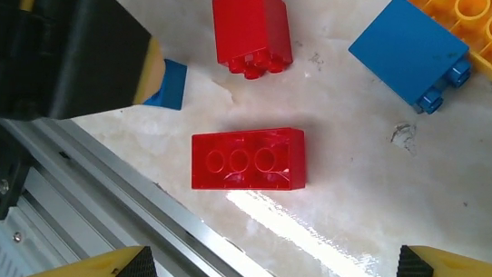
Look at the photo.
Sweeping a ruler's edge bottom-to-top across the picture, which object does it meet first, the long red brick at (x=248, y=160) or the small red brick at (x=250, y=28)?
The long red brick.
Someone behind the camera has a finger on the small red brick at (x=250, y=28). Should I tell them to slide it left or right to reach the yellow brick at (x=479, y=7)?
Right.
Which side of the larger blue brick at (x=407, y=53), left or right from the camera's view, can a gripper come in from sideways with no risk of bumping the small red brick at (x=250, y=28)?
Right.
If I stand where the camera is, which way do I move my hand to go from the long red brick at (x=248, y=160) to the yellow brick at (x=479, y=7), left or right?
Right.
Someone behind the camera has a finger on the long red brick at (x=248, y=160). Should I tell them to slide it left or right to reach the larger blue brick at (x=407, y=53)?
Right.
